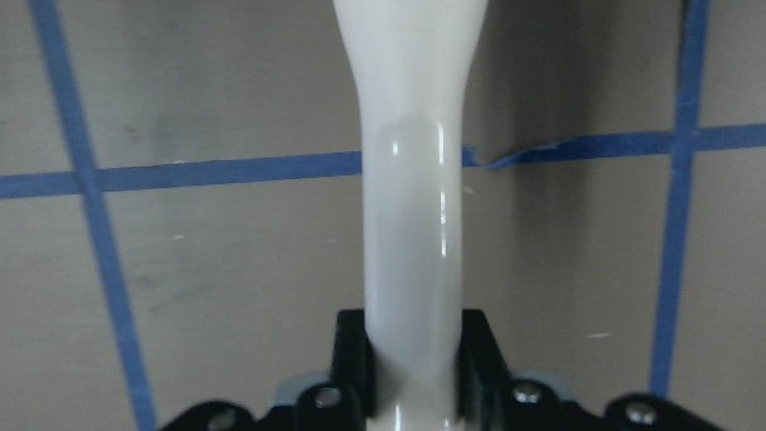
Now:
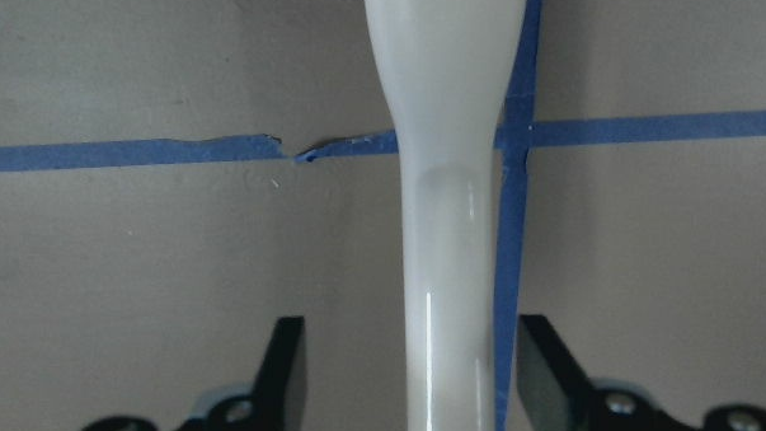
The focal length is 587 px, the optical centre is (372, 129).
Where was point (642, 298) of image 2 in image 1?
out of view
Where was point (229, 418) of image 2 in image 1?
on the gripper
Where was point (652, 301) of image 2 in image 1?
out of view
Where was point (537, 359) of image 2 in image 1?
on the gripper
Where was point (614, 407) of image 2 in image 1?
on the gripper
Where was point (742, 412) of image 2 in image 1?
on the gripper
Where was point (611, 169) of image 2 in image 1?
out of view
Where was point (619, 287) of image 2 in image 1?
out of view
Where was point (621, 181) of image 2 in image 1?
out of view
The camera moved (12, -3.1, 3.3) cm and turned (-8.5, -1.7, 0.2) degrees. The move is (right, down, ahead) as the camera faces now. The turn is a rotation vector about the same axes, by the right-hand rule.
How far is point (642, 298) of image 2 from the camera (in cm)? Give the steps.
Same point in image 1: out of view, so can't triangulate
Depth by eye ≈ 24.2 cm
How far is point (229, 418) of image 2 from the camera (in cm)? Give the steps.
Same point in image 1: it moves with the camera, so can't triangulate
Depth by eye ≈ 10.6 cm
